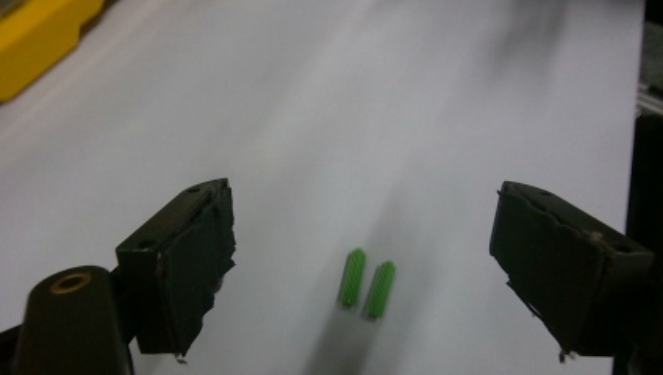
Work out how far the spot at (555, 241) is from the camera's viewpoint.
74 millimetres.
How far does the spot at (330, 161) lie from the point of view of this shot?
181 millimetres.
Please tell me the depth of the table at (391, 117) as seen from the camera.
197 millimetres.
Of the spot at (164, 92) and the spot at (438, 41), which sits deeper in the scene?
The spot at (438, 41).
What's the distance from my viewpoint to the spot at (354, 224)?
167 millimetres.
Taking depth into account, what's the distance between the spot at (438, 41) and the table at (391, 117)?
76 millimetres.
